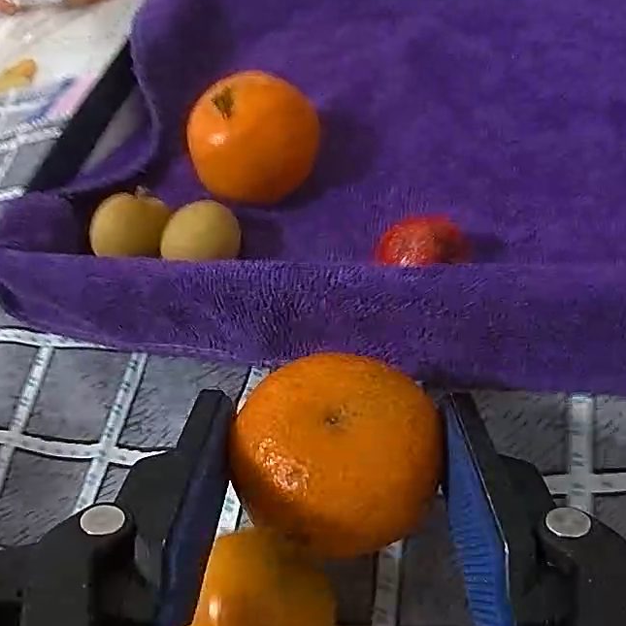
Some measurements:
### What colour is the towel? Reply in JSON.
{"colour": "purple"}

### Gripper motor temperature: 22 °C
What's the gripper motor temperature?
The gripper motor is at 22 °C.

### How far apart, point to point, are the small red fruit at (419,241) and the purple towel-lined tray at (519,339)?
3.7 cm

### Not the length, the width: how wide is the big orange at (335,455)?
4.0 cm

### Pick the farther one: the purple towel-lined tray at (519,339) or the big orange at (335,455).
the purple towel-lined tray

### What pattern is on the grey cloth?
A grid of pale lines

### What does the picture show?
A gripper holds an orange citrus fruit in front of a purple towel with more fruit on it, above a grey cloth with pale lines.

